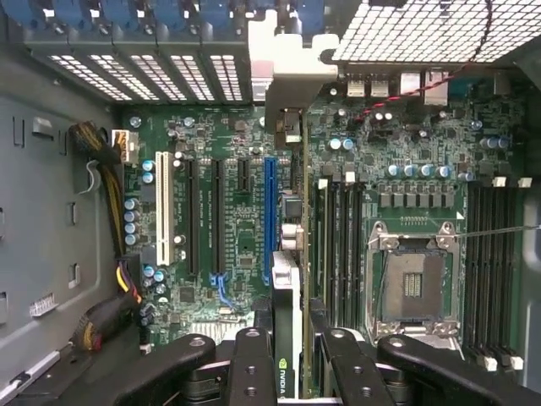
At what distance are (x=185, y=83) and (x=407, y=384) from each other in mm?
196

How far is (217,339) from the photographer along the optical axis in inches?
10.33

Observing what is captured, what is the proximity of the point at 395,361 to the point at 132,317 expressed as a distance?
0.205 meters

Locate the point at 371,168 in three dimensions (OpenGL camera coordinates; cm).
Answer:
(8.1, 3.1, -26.5)

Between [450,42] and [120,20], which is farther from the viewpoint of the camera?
[450,42]

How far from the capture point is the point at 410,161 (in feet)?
0.869

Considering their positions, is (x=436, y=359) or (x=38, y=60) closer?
(x=436, y=359)

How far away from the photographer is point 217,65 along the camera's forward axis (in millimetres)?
178

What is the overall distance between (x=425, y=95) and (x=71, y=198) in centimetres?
24.6

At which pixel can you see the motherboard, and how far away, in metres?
[245, 245], 0.265 metres

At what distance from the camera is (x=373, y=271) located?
0.267 meters

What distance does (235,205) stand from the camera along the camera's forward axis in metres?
0.263

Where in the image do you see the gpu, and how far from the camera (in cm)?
(286, 295), 13.4 cm

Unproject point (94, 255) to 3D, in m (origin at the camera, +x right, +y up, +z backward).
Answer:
(-0.122, -0.033, -0.230)

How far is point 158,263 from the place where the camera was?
0.816 feet

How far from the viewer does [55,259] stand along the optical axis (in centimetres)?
18.8

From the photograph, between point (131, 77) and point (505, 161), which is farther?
point (505, 161)

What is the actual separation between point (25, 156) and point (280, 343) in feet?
0.497

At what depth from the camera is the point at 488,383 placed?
3.14 inches
